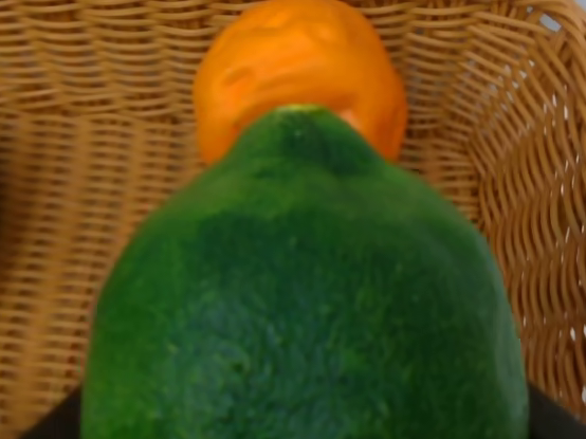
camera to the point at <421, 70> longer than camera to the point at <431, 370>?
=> Yes
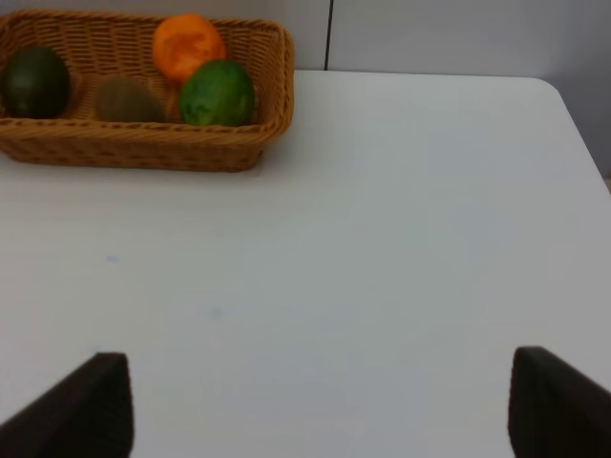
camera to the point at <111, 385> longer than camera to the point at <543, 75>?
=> No
